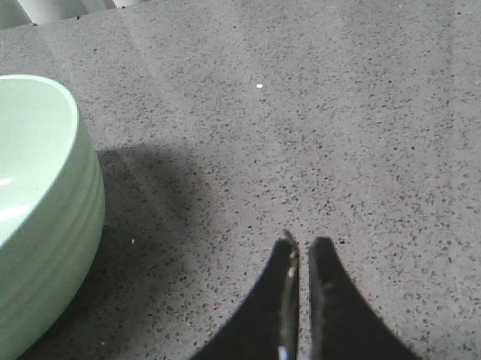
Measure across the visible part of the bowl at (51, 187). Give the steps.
Physical size ~ 13.1 cm
Opposite edges: (51, 80), (51, 322)
Size in the image = 322 - 80 = 242 px
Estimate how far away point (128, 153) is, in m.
0.359
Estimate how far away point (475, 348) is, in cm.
20.0
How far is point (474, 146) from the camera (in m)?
0.287
